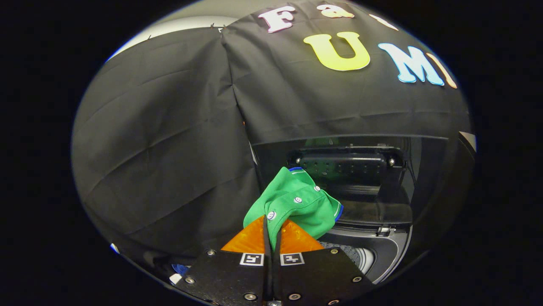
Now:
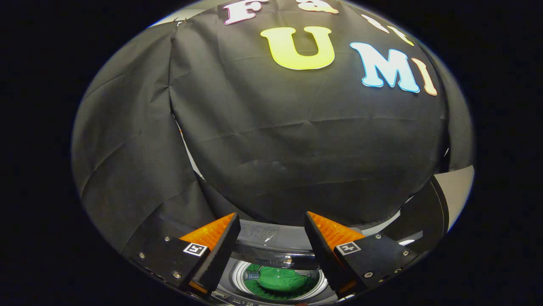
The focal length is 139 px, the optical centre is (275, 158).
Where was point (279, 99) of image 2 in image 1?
[330, 97]
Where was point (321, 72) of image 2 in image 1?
[363, 71]
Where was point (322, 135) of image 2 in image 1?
[368, 127]
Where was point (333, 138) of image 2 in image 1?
[377, 130]
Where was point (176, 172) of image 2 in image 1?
[236, 157]
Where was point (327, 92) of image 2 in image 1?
[367, 90]
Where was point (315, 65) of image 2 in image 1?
[356, 66]
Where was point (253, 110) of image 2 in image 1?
[309, 106]
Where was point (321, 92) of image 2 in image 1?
[362, 90]
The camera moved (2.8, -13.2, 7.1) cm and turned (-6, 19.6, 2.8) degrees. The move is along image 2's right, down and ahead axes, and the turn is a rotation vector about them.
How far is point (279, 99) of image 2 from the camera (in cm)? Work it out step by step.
Same point in image 1: (330, 97)
Lens distortion: too large to triangulate
Estimated depth ≈ 49.3 cm
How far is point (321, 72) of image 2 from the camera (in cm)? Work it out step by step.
Same point in image 1: (363, 71)
Lens distortion: too large to triangulate
Estimated depth ≈ 42.7 cm
